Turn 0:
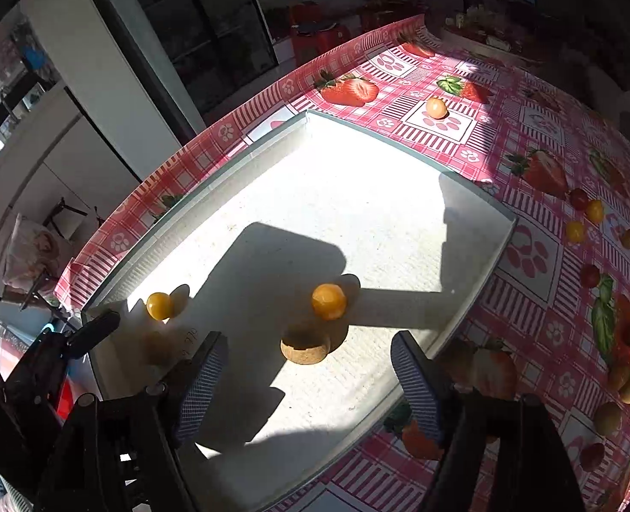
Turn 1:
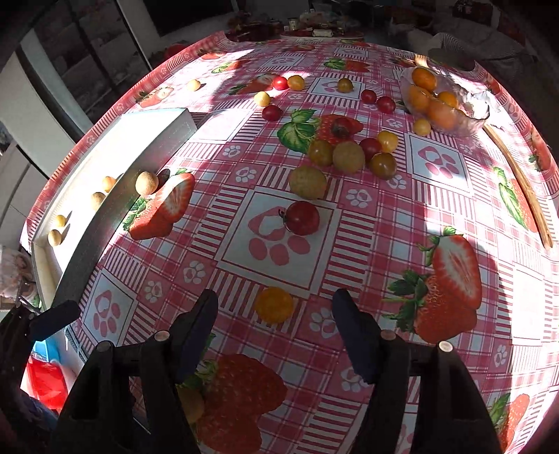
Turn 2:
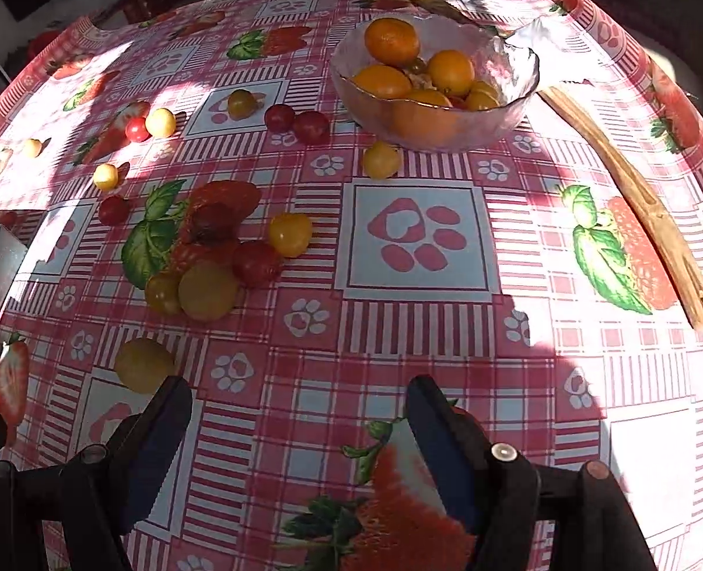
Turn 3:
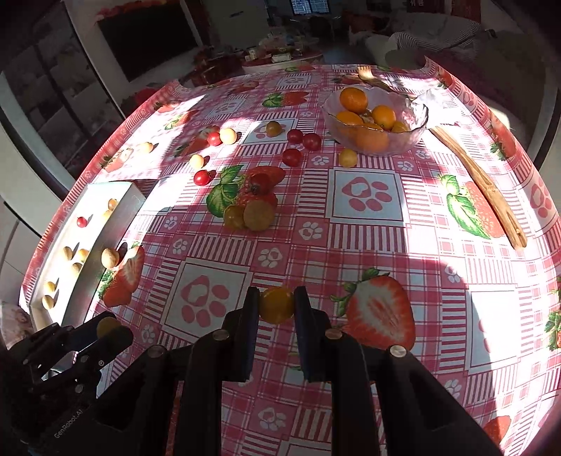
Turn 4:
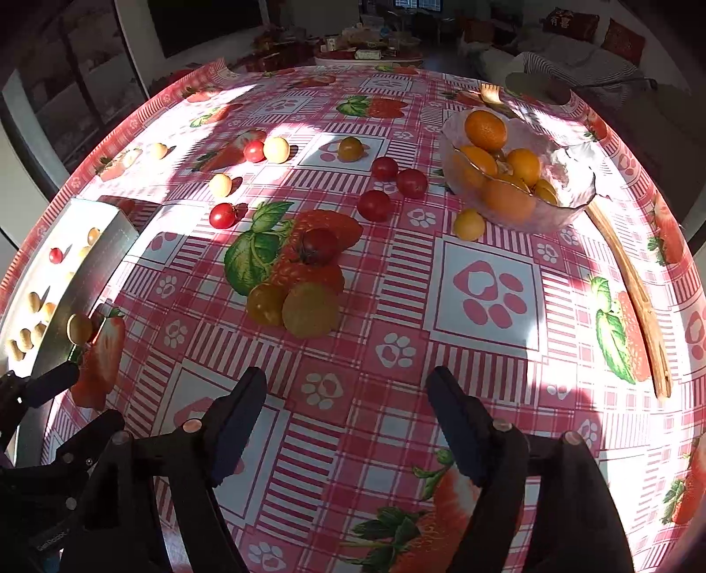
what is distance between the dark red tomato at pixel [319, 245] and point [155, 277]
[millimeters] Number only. 128
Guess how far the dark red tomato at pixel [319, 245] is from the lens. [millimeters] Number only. 145
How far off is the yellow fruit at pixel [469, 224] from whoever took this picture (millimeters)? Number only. 148
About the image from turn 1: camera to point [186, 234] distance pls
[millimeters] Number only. 165
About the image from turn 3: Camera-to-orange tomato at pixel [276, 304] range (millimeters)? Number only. 115
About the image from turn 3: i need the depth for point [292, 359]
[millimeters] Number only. 129
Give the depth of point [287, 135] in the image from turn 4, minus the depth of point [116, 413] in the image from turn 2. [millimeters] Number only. 106
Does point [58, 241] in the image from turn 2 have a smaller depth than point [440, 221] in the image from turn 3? No.
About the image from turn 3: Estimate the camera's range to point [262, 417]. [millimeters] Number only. 109
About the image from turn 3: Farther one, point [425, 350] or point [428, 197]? point [428, 197]
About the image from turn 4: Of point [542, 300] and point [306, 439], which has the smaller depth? point [306, 439]
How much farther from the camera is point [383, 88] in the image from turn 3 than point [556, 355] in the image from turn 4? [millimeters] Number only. 181
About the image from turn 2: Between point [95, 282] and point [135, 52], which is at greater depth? point [135, 52]
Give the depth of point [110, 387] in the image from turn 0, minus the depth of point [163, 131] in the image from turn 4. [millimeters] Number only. -192
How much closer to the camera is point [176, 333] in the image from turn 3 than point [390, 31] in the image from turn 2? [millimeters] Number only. 29
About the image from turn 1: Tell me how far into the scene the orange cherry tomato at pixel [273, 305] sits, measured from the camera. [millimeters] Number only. 114
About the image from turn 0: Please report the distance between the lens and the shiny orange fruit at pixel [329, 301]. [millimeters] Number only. 147
